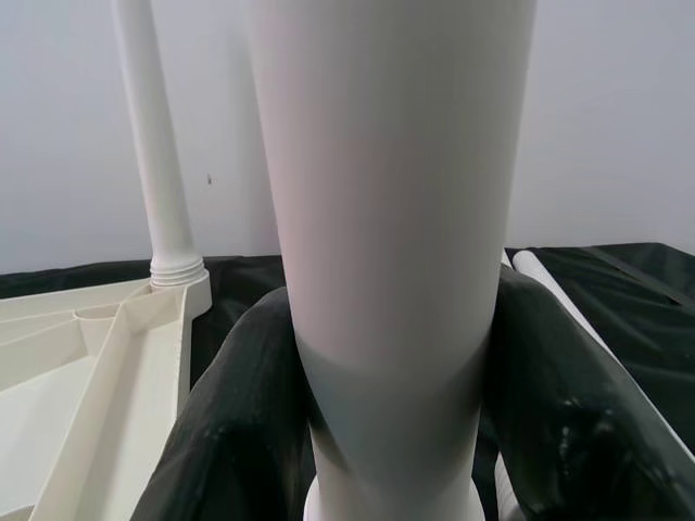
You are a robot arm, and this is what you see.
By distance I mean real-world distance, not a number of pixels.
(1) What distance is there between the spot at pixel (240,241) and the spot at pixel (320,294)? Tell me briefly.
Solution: I'd say 22.2 inches.
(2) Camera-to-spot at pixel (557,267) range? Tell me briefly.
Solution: 22.1 inches or so.
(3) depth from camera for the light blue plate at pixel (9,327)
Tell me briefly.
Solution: I can't see the light blue plate here.
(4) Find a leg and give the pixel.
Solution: (391,216)
